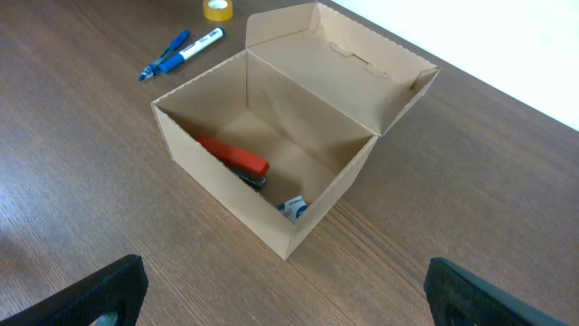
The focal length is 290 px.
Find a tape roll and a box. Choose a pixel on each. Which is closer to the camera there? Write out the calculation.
Tape roll: at (215, 13), depth ≈ 54.5 cm
Box: at (302, 99), depth ≈ 34.3 cm
Depths: 34.3 < 54.5
Answer: box
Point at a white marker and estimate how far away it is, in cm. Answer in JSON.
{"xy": [205, 41], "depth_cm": 49.6}
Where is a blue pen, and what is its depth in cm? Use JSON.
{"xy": [151, 71], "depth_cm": 45.0}
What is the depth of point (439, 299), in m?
0.087
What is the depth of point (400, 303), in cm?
30.5
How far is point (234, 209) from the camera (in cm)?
32.9
